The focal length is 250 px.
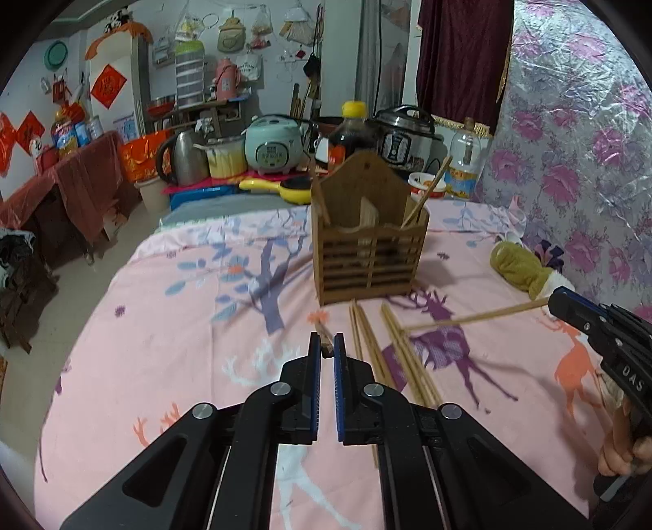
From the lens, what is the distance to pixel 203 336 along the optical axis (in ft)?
0.95

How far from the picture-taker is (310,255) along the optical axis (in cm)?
43.3

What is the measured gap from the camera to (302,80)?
173.6cm

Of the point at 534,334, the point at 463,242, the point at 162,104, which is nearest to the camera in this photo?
the point at 534,334

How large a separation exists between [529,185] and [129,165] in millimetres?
2291

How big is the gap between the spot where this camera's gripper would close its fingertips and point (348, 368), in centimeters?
4.0

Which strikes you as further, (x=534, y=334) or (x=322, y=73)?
(x=322, y=73)

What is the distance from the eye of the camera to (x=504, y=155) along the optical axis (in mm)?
555

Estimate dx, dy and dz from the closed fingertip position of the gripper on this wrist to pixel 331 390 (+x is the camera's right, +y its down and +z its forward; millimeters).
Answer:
(4, 83, 112)

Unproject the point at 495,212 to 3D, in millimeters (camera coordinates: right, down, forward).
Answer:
(514, -199, 624)

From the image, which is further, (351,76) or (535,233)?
(351,76)

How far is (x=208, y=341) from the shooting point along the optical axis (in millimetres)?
286

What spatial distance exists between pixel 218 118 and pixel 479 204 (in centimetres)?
192.2

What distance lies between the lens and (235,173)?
2.790ft

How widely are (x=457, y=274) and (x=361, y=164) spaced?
260 millimetres

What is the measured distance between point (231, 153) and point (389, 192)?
2.351 feet

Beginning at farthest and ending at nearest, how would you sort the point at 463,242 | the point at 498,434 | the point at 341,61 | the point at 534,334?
the point at 341,61
the point at 463,242
the point at 534,334
the point at 498,434

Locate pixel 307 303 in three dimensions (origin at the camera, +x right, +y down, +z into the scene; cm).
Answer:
(-2.7, 3.6, 35.0)

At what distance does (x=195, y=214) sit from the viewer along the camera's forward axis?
633mm

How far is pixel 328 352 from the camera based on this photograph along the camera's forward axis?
12.5cm

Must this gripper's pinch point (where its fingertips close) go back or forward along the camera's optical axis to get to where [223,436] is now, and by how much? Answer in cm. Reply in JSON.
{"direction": "back", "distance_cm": 7.3}

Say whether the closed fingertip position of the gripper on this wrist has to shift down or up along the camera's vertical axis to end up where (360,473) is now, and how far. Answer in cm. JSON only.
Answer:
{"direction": "down", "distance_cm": 14.4}

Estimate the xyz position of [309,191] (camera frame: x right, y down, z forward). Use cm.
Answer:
(-4.6, -22.4, 62.7)

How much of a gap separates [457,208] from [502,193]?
8.01 inches

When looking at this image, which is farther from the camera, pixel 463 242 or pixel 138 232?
pixel 138 232

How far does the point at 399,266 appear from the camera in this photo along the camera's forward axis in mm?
335

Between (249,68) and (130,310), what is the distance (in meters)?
2.18
